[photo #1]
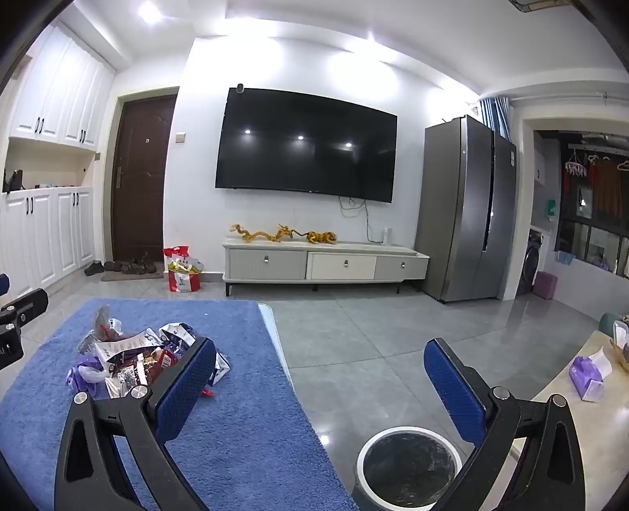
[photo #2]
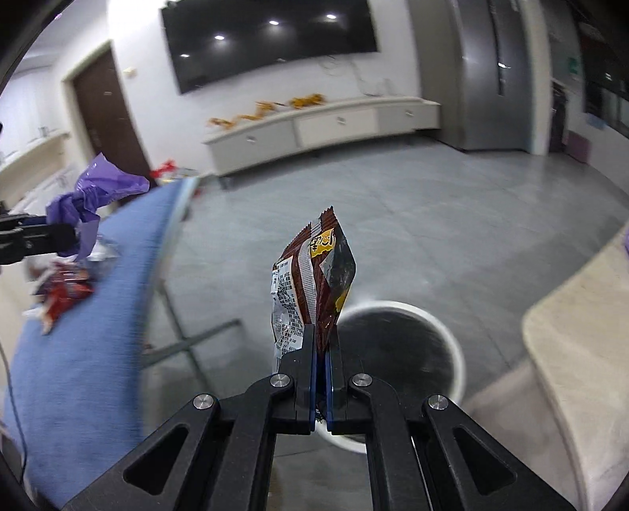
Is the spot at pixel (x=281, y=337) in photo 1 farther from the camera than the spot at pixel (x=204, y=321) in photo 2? Yes
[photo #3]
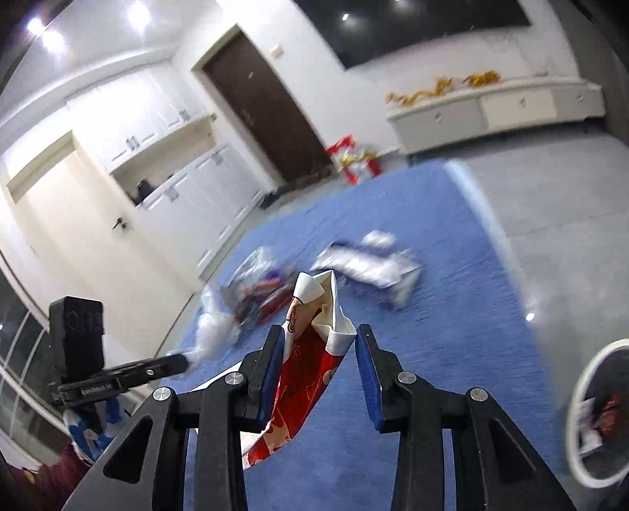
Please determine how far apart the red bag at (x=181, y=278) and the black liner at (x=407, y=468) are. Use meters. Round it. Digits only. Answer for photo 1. 1.9
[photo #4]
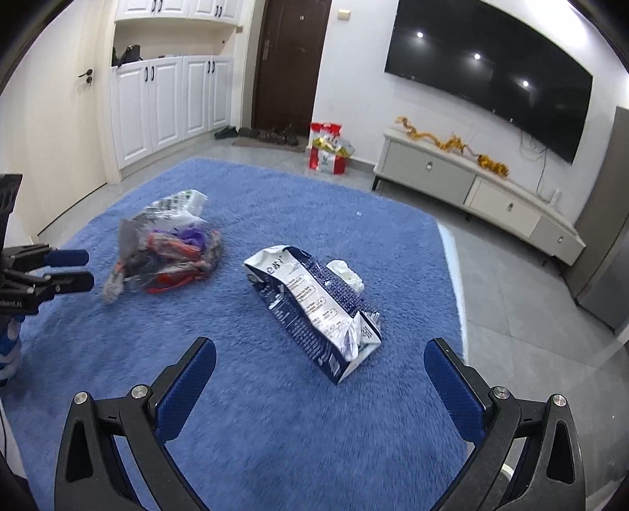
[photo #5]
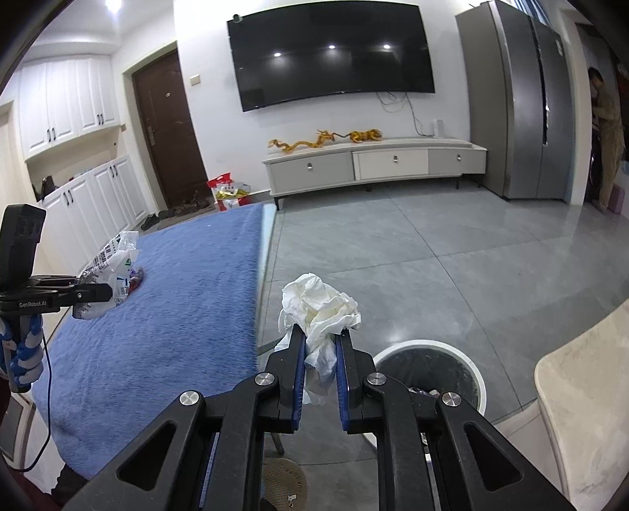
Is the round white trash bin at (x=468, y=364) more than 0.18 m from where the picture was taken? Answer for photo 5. Yes
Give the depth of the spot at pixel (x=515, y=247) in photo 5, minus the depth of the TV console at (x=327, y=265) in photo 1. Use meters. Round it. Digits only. -1.0
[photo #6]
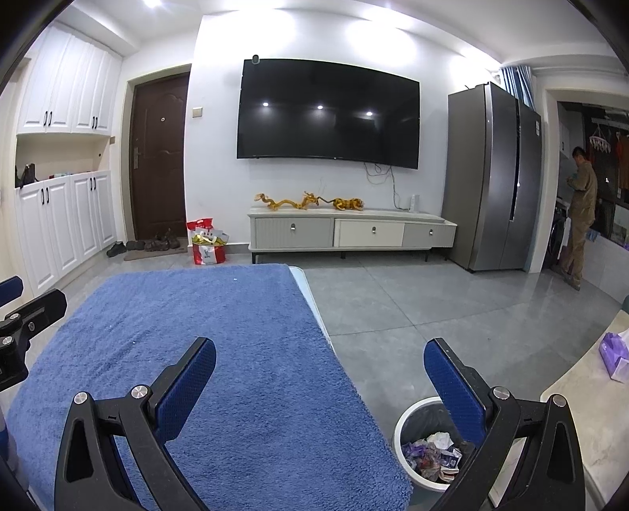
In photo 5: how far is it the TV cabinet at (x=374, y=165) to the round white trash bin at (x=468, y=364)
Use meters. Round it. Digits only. 1.6
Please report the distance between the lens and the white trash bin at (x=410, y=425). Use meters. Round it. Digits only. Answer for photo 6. 0.4
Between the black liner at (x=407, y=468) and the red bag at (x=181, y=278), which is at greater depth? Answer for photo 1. red bag
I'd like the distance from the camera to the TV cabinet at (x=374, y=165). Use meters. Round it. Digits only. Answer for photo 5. 1.7
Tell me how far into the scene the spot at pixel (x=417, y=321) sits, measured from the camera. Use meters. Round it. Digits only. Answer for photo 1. 1.6
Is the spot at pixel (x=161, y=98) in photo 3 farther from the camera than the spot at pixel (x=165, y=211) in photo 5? No
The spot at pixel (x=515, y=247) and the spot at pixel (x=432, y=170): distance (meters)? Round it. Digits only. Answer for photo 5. 0.9
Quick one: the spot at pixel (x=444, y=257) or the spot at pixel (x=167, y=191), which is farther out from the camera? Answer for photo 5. spot at pixel (x=167, y=191)
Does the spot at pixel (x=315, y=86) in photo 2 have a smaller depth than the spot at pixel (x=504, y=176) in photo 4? No
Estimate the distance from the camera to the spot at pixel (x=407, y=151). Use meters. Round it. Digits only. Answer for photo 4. 1.4
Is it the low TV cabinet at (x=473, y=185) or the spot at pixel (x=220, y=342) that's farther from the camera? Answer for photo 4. low TV cabinet at (x=473, y=185)
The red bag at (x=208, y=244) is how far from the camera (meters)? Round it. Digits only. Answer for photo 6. 1.8
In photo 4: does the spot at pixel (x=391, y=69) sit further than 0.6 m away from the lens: Yes
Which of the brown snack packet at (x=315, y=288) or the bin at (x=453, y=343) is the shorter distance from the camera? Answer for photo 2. brown snack packet
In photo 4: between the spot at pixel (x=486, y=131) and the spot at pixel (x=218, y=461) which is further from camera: spot at pixel (x=486, y=131)
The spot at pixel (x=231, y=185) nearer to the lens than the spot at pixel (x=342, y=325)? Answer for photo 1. No
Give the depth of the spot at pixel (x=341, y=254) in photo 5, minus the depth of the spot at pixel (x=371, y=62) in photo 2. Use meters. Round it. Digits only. -0.3
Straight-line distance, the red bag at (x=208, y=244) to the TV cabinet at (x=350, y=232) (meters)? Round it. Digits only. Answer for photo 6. 1.1
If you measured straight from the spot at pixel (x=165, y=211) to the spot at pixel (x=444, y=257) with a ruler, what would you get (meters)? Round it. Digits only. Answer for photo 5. 2.8
